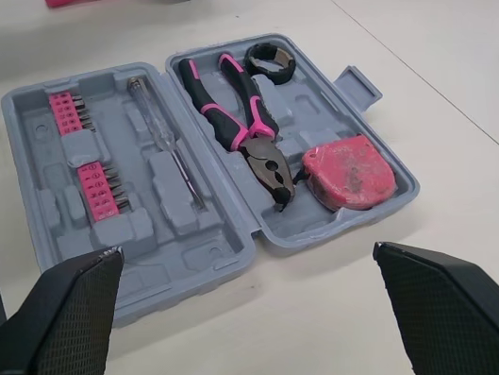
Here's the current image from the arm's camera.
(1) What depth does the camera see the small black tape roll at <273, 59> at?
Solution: approximately 34.0 cm
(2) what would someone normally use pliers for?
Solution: they're used for gripping, bending or twisting things like wire.
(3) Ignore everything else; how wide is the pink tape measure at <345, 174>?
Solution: approximately 5.9 cm
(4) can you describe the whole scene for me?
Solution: an open grey-blue plastic case lies on a pale surface with a handful of hand tools sitting in its two halves. some of the tools have bright pink parts, and a few of the moulded slots are empty. two dark gripper fingers poke in at the bottom corners.
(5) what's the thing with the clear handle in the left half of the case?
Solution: it's a screwdriver with a see-through handle.
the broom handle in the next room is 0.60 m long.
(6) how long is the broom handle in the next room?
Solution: the broom handle is 0.60 m long.
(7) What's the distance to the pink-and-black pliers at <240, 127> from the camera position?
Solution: approximately 27.3 cm
